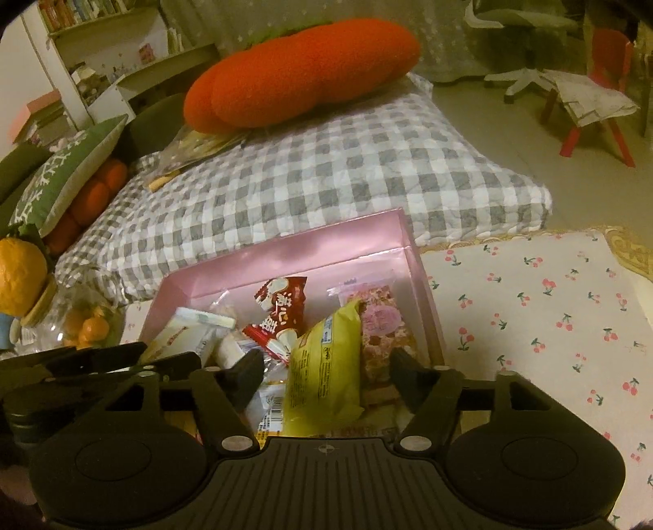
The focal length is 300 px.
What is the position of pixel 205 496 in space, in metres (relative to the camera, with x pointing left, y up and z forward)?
(0.020, -0.036, 0.038)

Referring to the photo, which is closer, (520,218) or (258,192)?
(520,218)

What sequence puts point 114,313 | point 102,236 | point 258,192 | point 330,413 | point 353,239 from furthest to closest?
point 102,236, point 114,313, point 258,192, point 353,239, point 330,413

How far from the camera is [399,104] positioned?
0.346 m

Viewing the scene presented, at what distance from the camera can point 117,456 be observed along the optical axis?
0.041 meters

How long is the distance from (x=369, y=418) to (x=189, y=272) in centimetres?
22.8

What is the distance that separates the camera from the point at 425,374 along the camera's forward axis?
99mm

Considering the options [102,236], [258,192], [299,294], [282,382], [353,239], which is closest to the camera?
[282,382]

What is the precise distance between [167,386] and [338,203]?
220 mm

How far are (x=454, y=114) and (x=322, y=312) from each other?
133.7 centimetres

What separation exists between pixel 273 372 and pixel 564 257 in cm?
26.2

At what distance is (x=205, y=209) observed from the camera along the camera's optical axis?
31.5 centimetres

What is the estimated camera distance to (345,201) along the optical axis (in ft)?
0.870

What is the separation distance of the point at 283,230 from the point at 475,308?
0.183 meters

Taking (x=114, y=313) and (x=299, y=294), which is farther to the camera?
(x=114, y=313)

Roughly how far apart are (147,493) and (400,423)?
15.6 centimetres

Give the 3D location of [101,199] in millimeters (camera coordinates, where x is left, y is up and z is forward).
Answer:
(522, 191, 543)

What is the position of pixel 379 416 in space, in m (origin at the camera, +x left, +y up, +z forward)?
(-0.031, -0.081, 0.168)

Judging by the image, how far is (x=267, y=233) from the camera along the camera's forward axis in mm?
286

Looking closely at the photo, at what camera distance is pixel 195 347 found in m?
0.216

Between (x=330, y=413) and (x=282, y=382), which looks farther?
(x=282, y=382)

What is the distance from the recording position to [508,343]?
0.599ft

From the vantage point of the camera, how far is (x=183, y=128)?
41.7 centimetres
